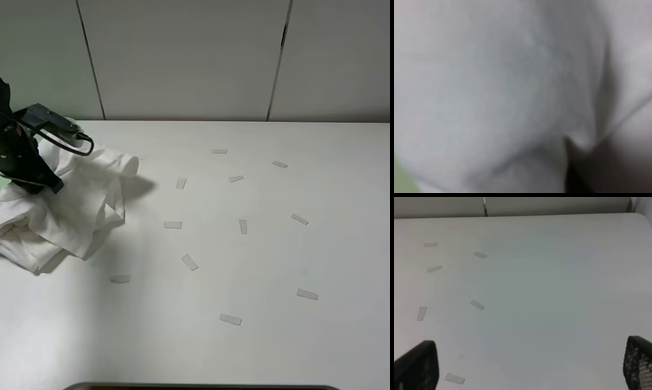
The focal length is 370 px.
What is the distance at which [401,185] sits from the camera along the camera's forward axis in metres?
0.170

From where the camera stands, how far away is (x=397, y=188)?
171 millimetres

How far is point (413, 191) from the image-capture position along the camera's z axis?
17.0 centimetres

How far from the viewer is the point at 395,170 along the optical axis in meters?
0.169
